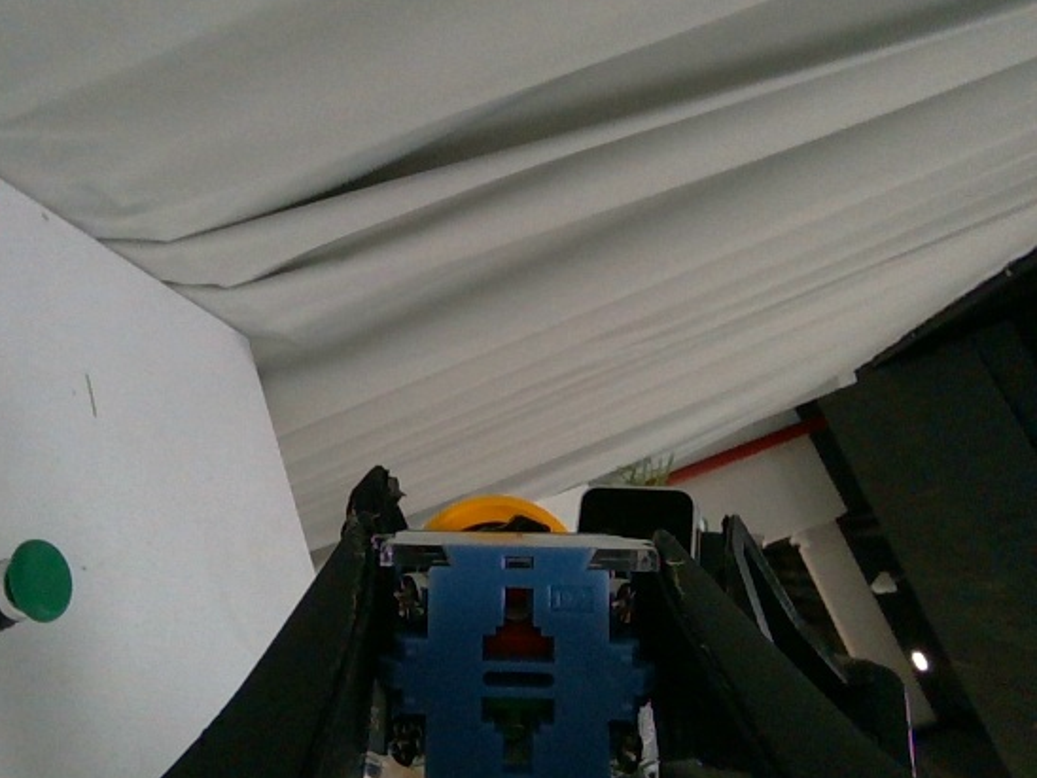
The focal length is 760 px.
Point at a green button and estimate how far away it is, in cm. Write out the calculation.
Pixel: (38, 570)
Opposite edges: (38, 540), (38, 619)
Apparent span = 619 - 540 = 79 px
Actual span ≈ 3.5 cm
Depth = focal length · actual span / apparent span = 760 · 3.5 / 79 = 33.7 cm
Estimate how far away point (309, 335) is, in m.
0.866
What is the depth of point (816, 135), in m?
0.755
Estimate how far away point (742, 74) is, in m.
0.664
